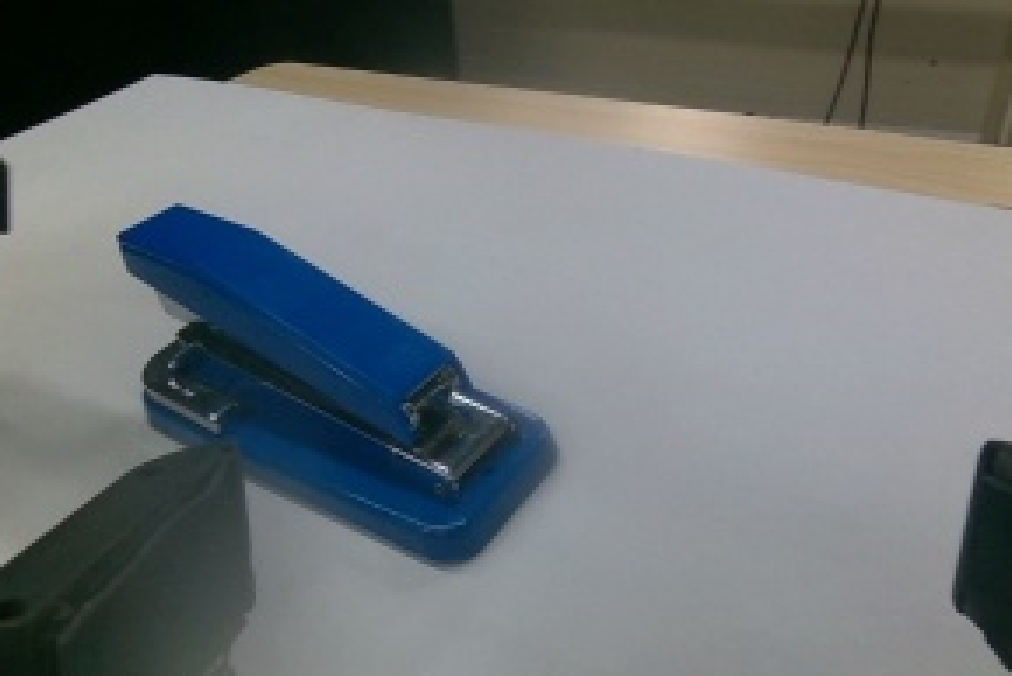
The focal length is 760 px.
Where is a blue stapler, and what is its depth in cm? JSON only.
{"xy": [299, 376], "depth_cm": 19.8}
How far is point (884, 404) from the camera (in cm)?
20.8
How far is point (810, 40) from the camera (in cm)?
125.9
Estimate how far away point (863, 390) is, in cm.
21.3
